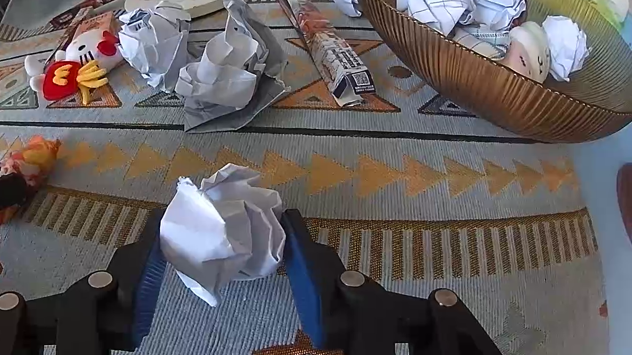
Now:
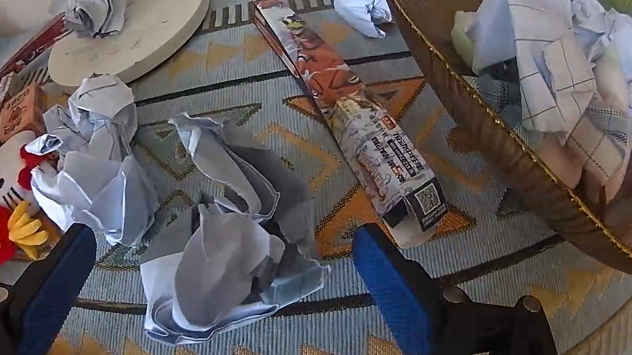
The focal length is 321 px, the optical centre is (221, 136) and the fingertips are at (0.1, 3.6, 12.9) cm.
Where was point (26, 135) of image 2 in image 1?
[105, 29]
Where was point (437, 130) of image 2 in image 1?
[382, 64]
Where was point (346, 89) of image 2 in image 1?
[323, 29]
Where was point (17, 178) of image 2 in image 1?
[96, 45]
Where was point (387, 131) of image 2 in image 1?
[342, 48]
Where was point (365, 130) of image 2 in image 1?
[328, 46]
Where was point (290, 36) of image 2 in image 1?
[298, 4]
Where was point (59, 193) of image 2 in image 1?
[139, 36]
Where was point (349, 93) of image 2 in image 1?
[324, 31]
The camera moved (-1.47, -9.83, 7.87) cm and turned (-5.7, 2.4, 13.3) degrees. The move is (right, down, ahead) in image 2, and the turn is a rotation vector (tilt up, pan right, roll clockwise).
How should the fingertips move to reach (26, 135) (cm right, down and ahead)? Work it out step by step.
Same point in image 1: (105, 29)
Lens distortion: too large to triangulate
Depth by eye ≈ 18.8 cm
Right of the camera ≈ -13.2 cm
Down from the camera ≈ -0.1 cm
Offset = (right, down, depth) − fingertips = (-13.2, -0.1, 18.8) − (0.1, 3.6, 12.9) = (-13.3, -3.7, 5.9) cm
Would closing now pinch that exact spot? no
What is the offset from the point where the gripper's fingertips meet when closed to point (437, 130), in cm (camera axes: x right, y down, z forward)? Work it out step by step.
Same point in image 1: (382, 64)
Lens distortion: too large to triangulate
Depth by eye ≈ 13.6 cm
Right of the camera ≈ 10.9 cm
Down from the camera ≈ -0.3 cm
Offset = (right, down, depth) − fingertips = (10.9, -0.3, 13.6) − (0.1, 3.6, 12.9) = (10.8, -3.9, 0.7) cm
Would closing now pinch that exact spot? no
